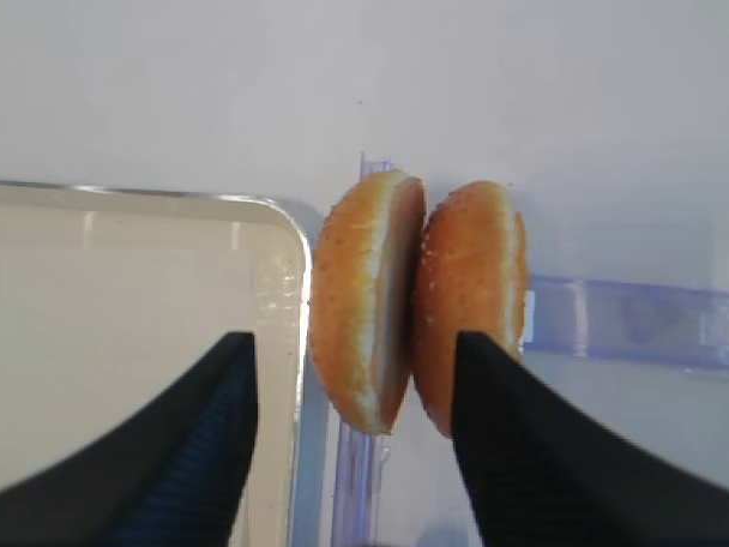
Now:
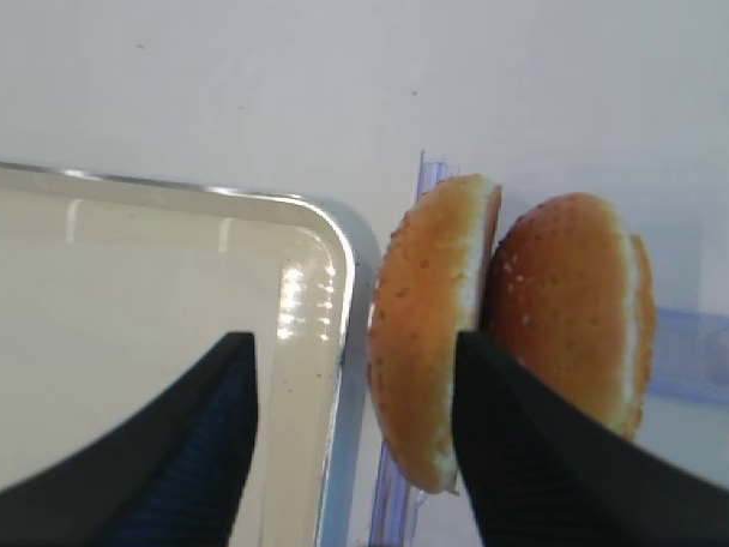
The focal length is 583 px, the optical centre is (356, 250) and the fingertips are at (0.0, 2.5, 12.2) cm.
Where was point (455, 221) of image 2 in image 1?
[365, 206]
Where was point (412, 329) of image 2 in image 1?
[330, 294]
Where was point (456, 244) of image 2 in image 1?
[365, 224]
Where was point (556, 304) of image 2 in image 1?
[452, 270]
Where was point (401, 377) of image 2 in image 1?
[324, 333]
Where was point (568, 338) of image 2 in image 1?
[461, 296]
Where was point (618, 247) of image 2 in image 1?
[500, 222]
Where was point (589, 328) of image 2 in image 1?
[476, 287]
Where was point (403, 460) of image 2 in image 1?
[336, 403]
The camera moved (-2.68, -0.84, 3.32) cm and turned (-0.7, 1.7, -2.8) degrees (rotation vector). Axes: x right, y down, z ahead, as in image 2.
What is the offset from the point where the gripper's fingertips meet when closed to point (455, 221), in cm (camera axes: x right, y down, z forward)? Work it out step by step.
Same point in image 1: (365, 206)
Lens distortion: small
With the camera's turn undone = (365, 206) rotated by (0.7, -1.7, 2.8) degrees = (350, 199)
Shift in x = 350 - 455 = -105 px
Pixels from centre = 350 - 356 = -6 px
Depth = (focal length * move right - pixels from centre * move ahead) / shift = (583 * (-2.68) - (-6) * 3.32) / (-105) = (-1562.44 - (-19.92)) / (-105) = -1542.52 / (-105) = 14.7 cm
Right of the camera = (x - centre x) * depth / focal length = (455 - 356) * 14.7 / 583 = 2.5 cm
Down from the camera = (y - centre y) * depth / focal length = (221 - 250) * 14.7 / 583 = -0.7 cm
Offset = (right, down, depth) - fingertips = (2.5, -0.7, 14.7) - (0.0, 2.5, 12.2) = (2.5, -3.2, 2.5) cm
Between the fingers? no
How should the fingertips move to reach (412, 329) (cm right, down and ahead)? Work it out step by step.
Same point in image 1: (330, 294)
Lens distortion: small
With the camera's turn undone = (330, 294) rotated by (0.7, -1.7, 2.8) degrees = (311, 285)
Shift in x = 311 - 412 = -101 px
Pixels from centre = 311 - 356 = -45 px
Depth = (focal length * move right - pixels from centre * move ahead) / shift = (583 * (-2.68) - (-45) * 3.32) / (-101) = (-1562.44 - (-149.4)) / (-101) = -1413.04 / (-101) = 14.0 cm
Right of the camera = (x - centre x) * depth / focal length = (412 - 356) * 14.0 / 583 = 1.3 cm
Down from the camera = (y - centre y) * depth / focal length = (329 - 250) * 14.0 / 583 = 1.9 cm
Offset = (right, down, depth) - fingertips = (1.3, 1.9, 14.0) - (0.0, 2.5, 12.2) = (1.3, -0.6, 1.8) cm
Between the fingers? no
